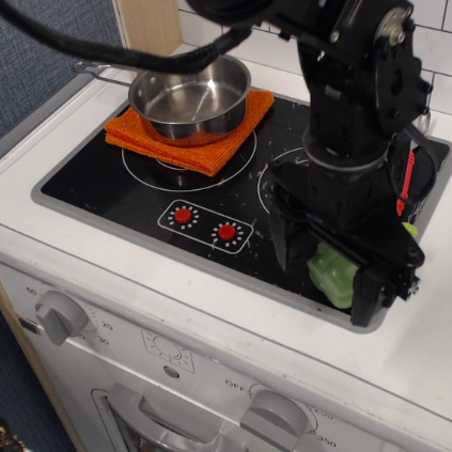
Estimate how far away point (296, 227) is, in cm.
37.0
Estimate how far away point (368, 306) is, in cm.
33.8
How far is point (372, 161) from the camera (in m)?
0.294
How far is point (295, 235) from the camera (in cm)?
37.5
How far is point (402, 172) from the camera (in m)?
0.334
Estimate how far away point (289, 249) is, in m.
0.378
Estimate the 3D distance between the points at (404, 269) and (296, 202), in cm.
7.6
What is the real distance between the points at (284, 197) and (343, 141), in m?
0.080
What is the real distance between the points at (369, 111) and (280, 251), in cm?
13.0
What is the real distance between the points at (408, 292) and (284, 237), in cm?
7.8
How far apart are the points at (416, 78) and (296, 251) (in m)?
0.144
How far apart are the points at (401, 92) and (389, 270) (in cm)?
9.4
